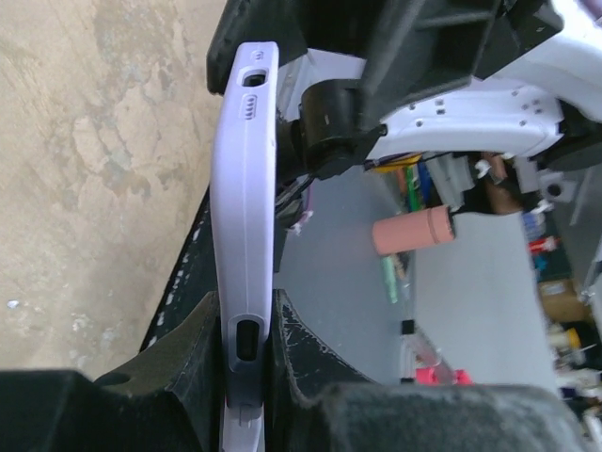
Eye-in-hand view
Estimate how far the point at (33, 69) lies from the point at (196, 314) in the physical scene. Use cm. 26.5 centimeters
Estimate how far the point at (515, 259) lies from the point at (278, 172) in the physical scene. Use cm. 251.9 centimeters
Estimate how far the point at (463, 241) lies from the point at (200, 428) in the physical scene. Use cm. 289.7 centimeters
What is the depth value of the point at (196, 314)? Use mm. 111 millimeters
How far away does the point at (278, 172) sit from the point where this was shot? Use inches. 17.8 inches
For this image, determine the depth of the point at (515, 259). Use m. 2.570 meters
